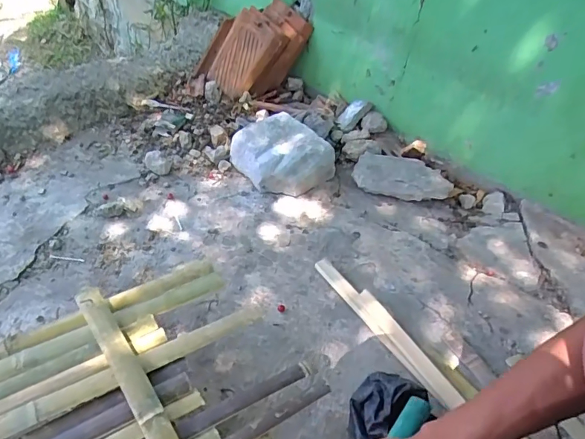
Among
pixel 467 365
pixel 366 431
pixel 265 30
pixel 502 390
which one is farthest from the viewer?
pixel 265 30

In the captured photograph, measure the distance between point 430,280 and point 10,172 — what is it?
1.090 meters

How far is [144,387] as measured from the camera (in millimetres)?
600

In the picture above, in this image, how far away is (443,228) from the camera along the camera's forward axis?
1089 mm

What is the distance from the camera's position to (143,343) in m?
0.678

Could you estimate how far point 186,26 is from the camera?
170.8 cm

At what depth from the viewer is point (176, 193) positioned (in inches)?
45.37

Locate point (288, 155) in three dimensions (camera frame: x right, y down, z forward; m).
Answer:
(-0.012, -0.159, 1.114)

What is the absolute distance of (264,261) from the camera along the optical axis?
0.972 meters

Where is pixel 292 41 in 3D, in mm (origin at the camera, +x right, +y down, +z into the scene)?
(-1, -557, 1386)

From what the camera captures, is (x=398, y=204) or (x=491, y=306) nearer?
(x=491, y=306)

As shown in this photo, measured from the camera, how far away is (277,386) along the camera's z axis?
2.101 ft

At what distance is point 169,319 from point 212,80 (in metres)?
0.910

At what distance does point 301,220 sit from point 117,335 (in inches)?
21.31

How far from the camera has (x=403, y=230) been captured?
1062mm

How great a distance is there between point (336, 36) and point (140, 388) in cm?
114.9

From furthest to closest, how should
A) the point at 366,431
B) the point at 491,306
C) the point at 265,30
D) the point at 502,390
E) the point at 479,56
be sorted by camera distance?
the point at 265,30
the point at 479,56
the point at 491,306
the point at 366,431
the point at 502,390

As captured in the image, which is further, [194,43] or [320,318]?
[194,43]

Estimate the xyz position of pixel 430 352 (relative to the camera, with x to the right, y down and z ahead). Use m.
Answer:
(0.242, 0.233, 0.802)

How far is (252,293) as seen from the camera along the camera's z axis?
2.960 ft

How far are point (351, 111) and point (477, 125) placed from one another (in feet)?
1.208

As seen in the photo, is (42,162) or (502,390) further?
(42,162)

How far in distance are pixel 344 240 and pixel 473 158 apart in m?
0.435
